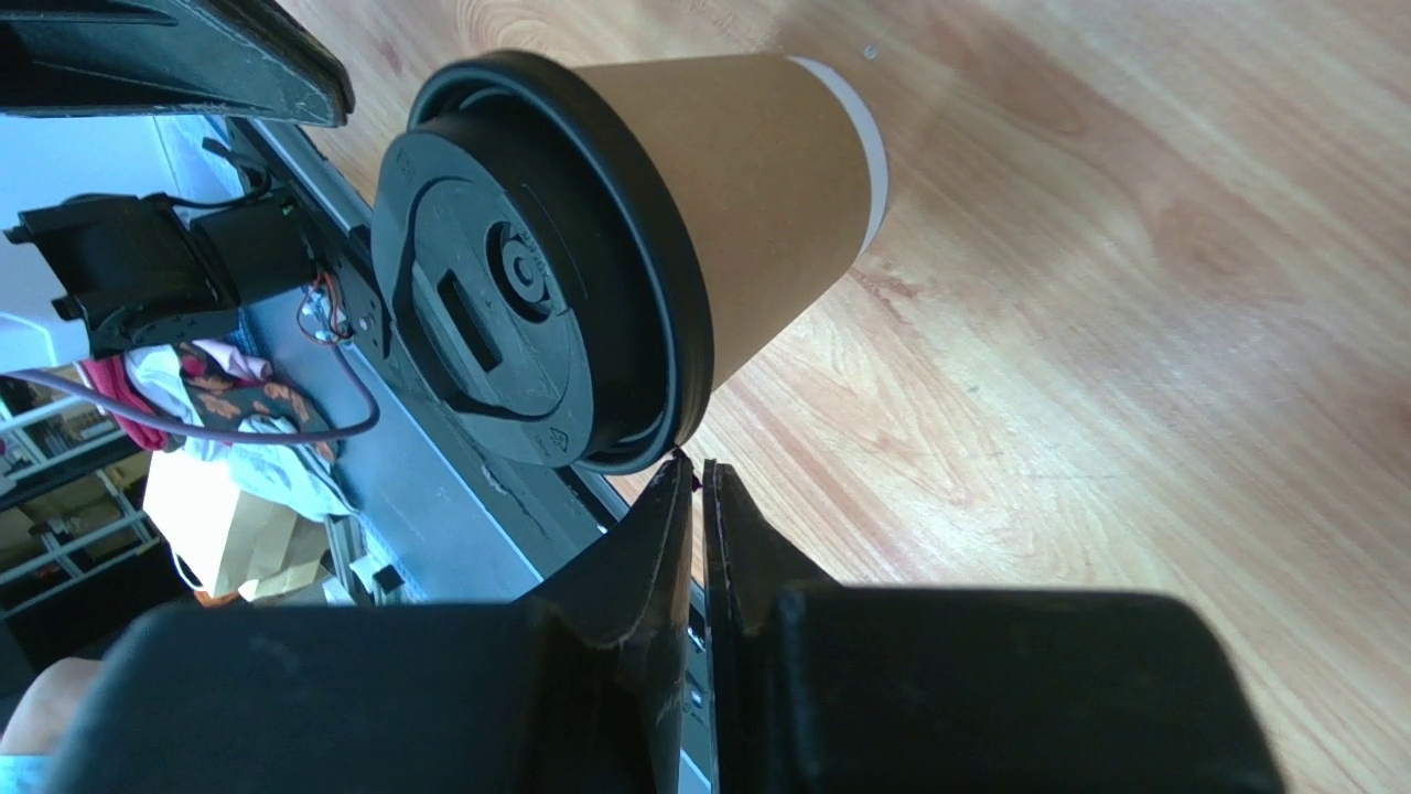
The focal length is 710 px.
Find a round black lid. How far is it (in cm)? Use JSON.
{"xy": [536, 268], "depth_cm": 11.8}
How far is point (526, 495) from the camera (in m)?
0.446
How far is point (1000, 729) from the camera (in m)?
0.030
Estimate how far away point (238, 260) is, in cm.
44.9
